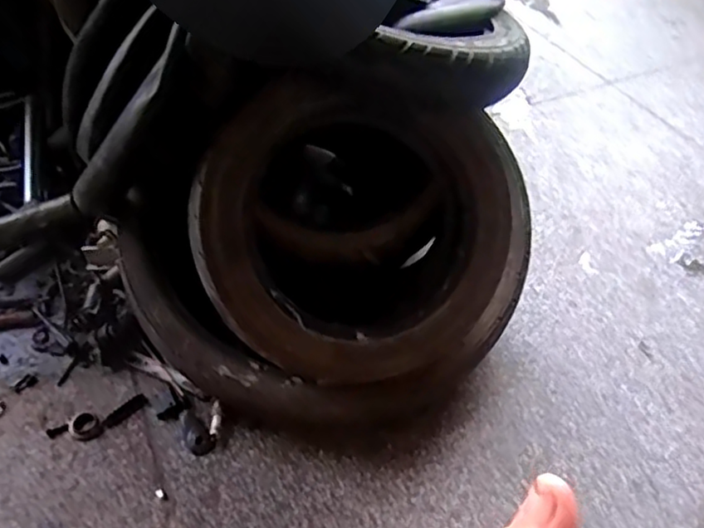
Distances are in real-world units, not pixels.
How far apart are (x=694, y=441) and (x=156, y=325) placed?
26.76 inches

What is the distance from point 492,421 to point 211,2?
1.914ft

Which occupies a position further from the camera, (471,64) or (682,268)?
(682,268)

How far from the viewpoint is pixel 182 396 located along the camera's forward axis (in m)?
0.816

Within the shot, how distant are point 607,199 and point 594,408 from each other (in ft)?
1.423

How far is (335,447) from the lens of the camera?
776 millimetres

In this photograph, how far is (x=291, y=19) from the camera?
67.2 centimetres

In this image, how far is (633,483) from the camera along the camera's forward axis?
0.759m

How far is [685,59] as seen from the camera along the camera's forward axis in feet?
4.829

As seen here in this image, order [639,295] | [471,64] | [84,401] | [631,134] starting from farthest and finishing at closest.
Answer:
[631,134] → [639,295] → [84,401] → [471,64]

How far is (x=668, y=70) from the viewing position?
143.1 cm

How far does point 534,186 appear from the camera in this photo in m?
1.140

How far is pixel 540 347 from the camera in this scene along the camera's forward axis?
896 mm

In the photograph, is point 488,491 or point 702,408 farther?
point 702,408

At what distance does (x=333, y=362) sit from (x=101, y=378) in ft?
1.084

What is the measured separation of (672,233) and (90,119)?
35.36 inches

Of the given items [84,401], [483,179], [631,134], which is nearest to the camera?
[483,179]

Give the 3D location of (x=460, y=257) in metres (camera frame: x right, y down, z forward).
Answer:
(0.126, -0.007, 0.746)

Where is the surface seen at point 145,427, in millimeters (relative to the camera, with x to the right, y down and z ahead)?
(-257, 204, 796)

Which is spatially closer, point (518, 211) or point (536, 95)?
point (518, 211)

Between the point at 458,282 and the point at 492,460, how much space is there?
0.738 ft

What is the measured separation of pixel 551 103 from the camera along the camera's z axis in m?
1.342

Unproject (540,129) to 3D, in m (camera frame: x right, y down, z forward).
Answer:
(0.375, -0.269, 1.276)
